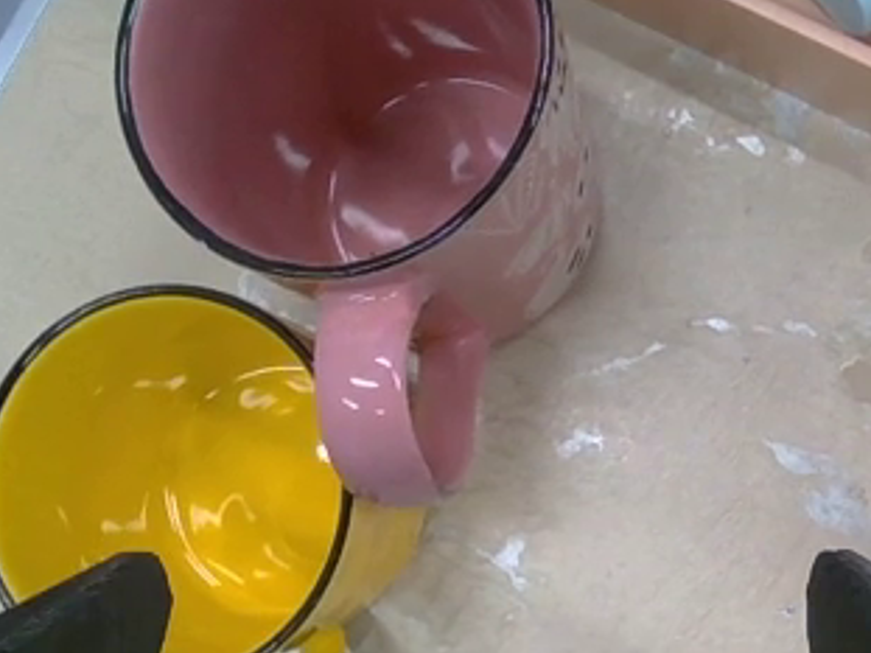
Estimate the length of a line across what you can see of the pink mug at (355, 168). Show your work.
Physical span ≈ 7.4 cm
Opposite edges: (225, 256), (558, 33)
Apparent span = √((558 − 225)² + (256 − 33)²) = 401 px
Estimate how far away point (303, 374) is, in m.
0.307
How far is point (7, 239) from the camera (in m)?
0.340
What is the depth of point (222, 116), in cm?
24.2
